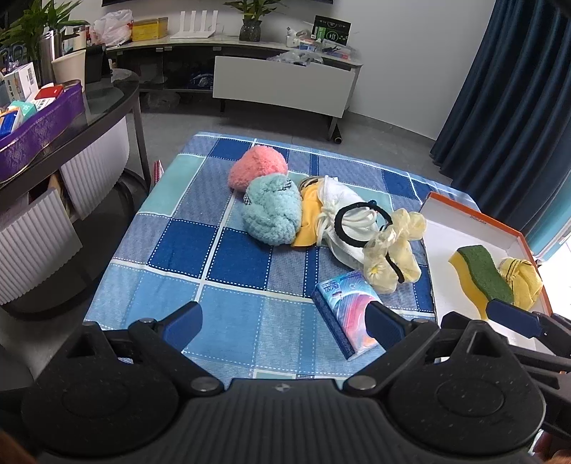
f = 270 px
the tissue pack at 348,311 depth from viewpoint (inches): 8.7
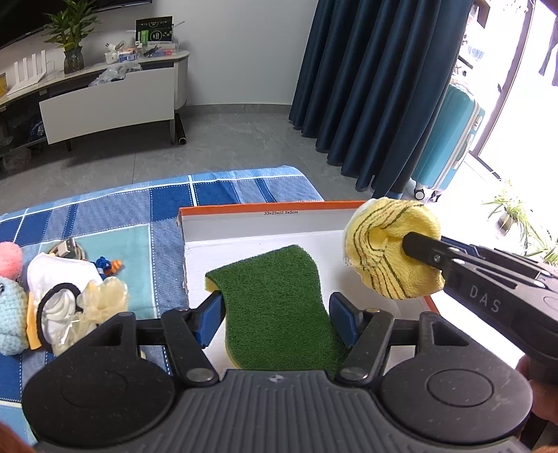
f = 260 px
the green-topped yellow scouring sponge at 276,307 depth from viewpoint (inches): 5.5
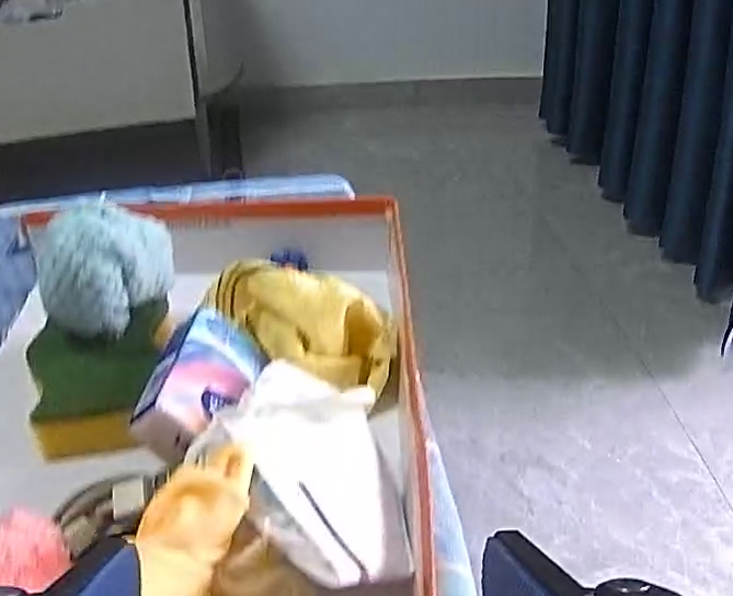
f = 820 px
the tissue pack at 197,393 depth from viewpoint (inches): 12.5
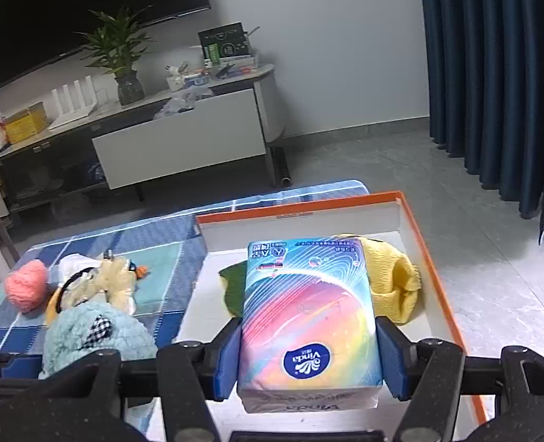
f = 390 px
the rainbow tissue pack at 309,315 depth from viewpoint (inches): 5.0
